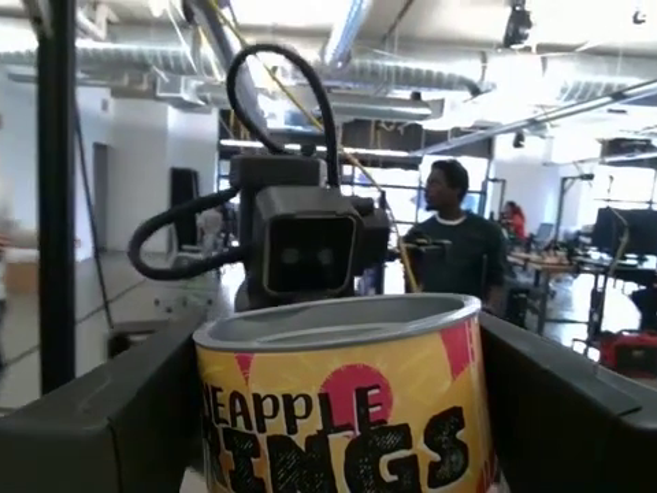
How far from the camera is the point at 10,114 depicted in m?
4.734

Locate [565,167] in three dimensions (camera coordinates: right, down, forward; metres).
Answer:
(2.902, -0.964, 5.676)

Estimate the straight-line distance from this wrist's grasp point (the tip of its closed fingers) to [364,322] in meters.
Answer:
0.009

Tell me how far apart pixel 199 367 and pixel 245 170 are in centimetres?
20.0

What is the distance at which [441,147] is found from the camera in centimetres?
592.8

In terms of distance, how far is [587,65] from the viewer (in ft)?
14.737

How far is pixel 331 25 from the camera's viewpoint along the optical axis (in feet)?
13.614

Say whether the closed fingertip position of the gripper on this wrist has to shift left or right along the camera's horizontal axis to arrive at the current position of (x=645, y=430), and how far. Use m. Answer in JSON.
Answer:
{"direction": "right", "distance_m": 0.039}

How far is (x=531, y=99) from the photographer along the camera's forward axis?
489.4 centimetres

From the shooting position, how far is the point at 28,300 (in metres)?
4.704

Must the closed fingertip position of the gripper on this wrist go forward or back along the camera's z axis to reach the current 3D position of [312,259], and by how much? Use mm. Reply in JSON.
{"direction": "forward", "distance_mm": 107}

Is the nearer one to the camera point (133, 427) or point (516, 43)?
point (133, 427)

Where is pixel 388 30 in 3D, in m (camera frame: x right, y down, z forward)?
(0.568, -2.085, 4.365)

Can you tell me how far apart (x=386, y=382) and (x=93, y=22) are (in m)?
4.921

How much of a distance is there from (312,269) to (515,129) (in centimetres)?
607.4

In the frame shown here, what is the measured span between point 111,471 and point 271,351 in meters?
0.028

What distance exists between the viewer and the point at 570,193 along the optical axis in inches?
221.60

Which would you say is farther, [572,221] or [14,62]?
[572,221]

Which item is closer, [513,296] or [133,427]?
[133,427]

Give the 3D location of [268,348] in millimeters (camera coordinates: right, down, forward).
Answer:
(-10, 16, 71)

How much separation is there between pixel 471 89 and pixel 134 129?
3990 mm

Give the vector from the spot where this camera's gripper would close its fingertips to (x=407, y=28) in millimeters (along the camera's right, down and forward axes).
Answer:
(740, -2100, 4205)

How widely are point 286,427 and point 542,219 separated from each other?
628.1 cm

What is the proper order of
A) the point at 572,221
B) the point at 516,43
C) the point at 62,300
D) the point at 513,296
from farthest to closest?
the point at 572,221, the point at 513,296, the point at 516,43, the point at 62,300

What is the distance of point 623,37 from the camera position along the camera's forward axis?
4193 millimetres

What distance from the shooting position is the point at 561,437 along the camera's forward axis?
0.076 m

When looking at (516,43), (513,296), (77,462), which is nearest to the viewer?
(77,462)
